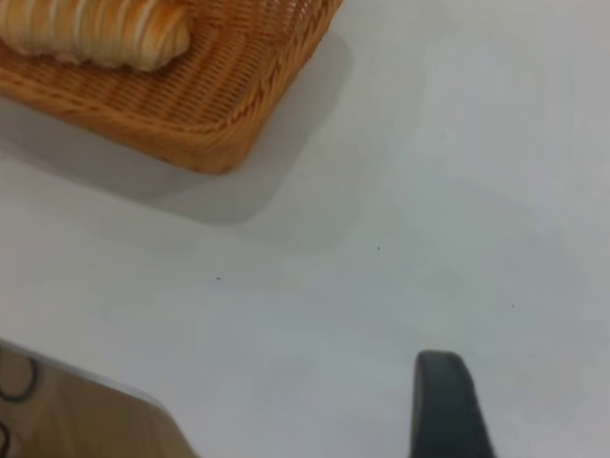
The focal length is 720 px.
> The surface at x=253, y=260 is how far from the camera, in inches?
18.8in
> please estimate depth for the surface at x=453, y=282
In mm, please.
472mm
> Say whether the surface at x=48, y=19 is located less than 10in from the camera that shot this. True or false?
false
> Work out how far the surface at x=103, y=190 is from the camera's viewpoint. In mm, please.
506mm
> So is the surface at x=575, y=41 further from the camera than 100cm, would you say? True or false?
false
